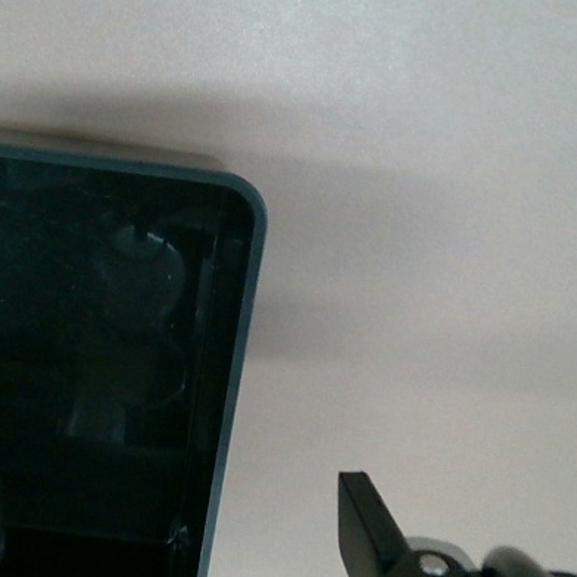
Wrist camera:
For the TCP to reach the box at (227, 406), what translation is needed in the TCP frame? 1.8 centimeters right, then 0.8 centimeters up, then 4.1 centimeters forward.
